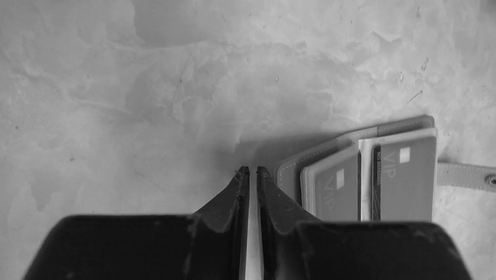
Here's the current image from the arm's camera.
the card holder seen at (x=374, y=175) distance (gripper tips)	0.091 m
